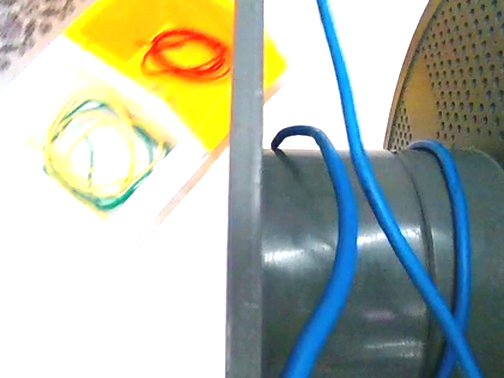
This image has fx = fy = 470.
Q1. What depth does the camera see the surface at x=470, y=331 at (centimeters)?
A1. ~11.0cm

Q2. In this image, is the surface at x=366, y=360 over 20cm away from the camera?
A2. nope

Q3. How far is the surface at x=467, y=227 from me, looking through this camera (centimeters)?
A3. ~11.2cm

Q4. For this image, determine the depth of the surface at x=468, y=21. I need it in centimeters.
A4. ~14.0cm

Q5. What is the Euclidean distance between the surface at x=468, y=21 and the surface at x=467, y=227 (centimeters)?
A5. ~6.5cm

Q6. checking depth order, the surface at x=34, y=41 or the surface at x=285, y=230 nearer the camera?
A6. the surface at x=285, y=230

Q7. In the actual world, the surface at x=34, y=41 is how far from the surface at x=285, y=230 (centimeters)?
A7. ~51.1cm

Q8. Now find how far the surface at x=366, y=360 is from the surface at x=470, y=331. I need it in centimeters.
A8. ~2.7cm

